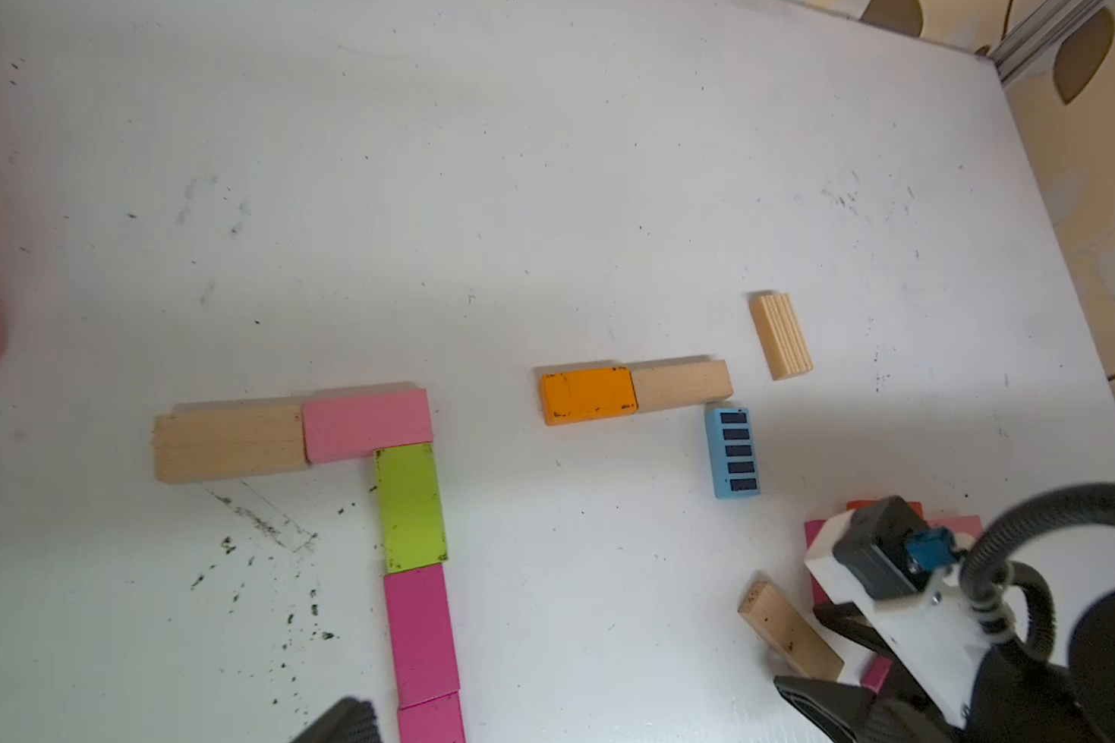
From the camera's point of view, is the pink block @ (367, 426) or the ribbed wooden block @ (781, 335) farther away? Probably the ribbed wooden block.
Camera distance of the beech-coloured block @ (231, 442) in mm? Roughly 241 millimeters.
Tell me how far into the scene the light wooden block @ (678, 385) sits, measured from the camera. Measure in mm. 337 millimeters, roughly.
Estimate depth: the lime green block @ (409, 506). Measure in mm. Close to 262 millimeters.
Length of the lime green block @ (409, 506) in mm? 60 millimeters end to end.
